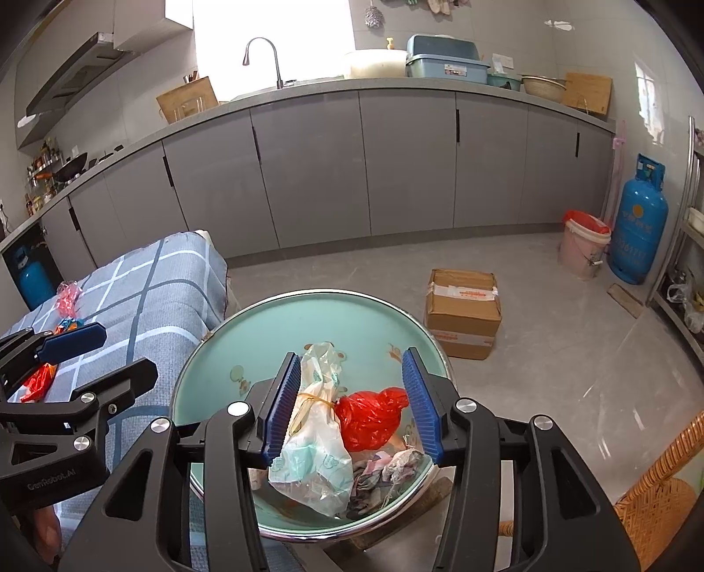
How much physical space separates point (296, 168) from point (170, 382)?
992 millimetres

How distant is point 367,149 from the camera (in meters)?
0.978

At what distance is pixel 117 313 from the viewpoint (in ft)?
0.880

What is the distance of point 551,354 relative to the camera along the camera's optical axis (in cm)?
69.3

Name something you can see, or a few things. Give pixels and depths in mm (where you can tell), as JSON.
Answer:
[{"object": "blue gas cylinder", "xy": [637, 224]}, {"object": "pink bucket", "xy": [583, 251]}, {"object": "taped cardboard box", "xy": [462, 312], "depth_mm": 670}, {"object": "pale printed plastic bag", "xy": [317, 440], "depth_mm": 183}, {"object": "sink tap", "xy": [279, 80], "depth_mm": 1086}, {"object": "mint-green basin", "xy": [273, 325], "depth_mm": 270}]

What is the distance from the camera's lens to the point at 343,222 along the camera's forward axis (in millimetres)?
1174

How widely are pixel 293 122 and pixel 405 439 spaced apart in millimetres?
1053

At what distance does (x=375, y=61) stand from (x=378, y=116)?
242 millimetres

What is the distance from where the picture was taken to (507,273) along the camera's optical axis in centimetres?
104.6

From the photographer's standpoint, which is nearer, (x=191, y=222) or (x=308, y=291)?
(x=308, y=291)

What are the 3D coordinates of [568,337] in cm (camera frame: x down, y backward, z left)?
(17.6, -72.5, -78.6)

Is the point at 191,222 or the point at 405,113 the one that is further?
the point at 191,222

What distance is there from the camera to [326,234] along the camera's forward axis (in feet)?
3.937

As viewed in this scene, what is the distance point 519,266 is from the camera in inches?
42.16

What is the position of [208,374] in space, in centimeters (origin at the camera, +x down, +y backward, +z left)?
(7.8, -21.7, 12.8)

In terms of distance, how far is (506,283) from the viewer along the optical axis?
99.5 cm

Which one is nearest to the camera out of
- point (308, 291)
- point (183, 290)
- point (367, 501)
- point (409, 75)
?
point (367, 501)

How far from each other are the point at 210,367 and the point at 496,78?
161.3 cm
